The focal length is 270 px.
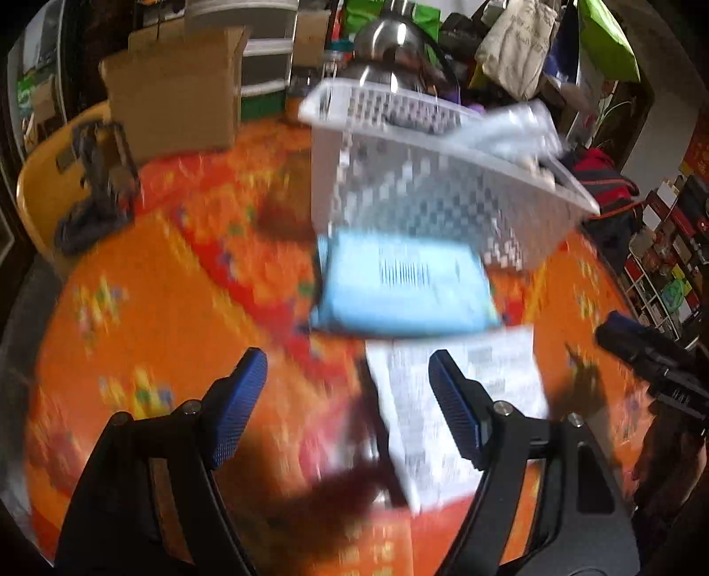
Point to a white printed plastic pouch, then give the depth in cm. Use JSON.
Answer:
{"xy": [414, 414], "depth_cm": 16.6}

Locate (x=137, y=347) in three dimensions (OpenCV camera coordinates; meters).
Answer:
(-0.175, 0.055, 0.174)

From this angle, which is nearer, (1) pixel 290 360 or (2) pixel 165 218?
(1) pixel 290 360

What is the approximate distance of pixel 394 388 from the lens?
178mm

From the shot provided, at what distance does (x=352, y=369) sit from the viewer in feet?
0.66

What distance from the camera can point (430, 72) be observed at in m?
0.32

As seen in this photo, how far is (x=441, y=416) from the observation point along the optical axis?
6.55 inches

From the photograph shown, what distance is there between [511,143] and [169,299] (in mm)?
336

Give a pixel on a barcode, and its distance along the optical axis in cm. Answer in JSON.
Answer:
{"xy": [403, 279], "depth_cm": 21.4}

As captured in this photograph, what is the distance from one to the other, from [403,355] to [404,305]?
0.122ft

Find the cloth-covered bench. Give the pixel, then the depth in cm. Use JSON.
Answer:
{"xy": [146, 310], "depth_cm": 19.6}

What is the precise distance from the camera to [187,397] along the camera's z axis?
0.16 meters

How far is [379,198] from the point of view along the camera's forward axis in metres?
0.22

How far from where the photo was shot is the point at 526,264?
273mm

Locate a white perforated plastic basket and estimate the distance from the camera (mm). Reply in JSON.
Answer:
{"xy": [425, 190], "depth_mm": 205}

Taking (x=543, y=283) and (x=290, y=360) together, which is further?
(x=543, y=283)

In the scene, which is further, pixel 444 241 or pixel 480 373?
pixel 444 241

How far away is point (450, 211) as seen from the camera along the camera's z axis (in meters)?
0.22

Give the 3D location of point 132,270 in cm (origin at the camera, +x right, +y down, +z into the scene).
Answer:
(-22.1, -1.2, 21.8)

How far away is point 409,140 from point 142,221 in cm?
30.8

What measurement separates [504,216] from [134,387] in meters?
0.35
